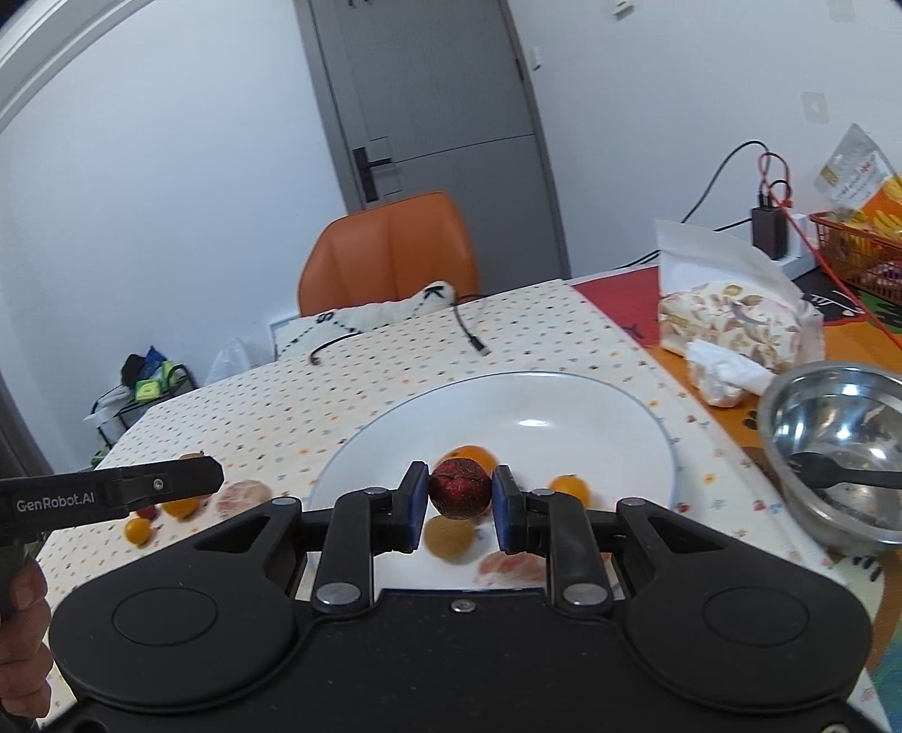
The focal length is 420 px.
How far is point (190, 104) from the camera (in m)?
1.272
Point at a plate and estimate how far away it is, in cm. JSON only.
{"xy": [543, 423], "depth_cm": 28.3}
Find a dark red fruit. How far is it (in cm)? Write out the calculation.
Position in the image: (458, 482)
Endpoints: (460, 458), (460, 519)
Size in the image = 519 - 458 = 61 px
Real size ≈ 1.9 cm
Depth = focal length · real size / size in the image = 420 · 1.9 / 61 = 13.1 cm
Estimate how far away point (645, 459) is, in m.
0.210
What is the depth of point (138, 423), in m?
0.529
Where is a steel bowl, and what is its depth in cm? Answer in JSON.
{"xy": [812, 418], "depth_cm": 18.8}
